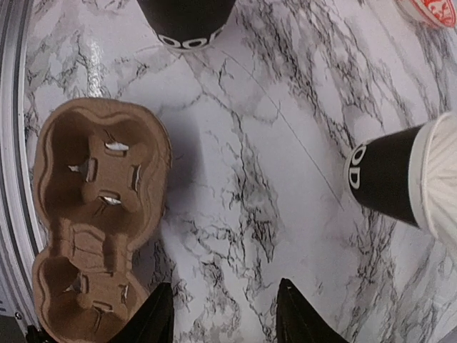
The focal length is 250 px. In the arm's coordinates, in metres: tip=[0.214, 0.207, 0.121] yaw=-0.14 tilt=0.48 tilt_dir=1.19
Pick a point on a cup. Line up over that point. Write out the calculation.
Cup: pixel (186, 25)
Going straight down, the gripper lands at: (208, 233)
Gap right in the picture ≈ -0.017 m
Gap up in the picture ≈ 0.150 m
Picture right, in the arm's axes = (cos(yaw), sin(yaw)) = (cos(-0.14), sin(-0.14)) = (0.990, -0.140)
Picture up, in the arm's axes = (-sin(yaw), cos(yaw)) = (0.140, 0.990)
Move = gap right × picture right + gap up × picture up = -0.017 × (0.990, -0.140) + 0.150 × (0.140, 0.990) = (0.004, 0.151) m
Goal = tip + move = (0.214, 0.207) + (0.004, 0.151) = (0.218, 0.358) m
Distance to move = √(0.004² + 0.151²) = 0.151 m
Already lined up (within 0.02 m)? 0.151 ≥ 0.02, so no
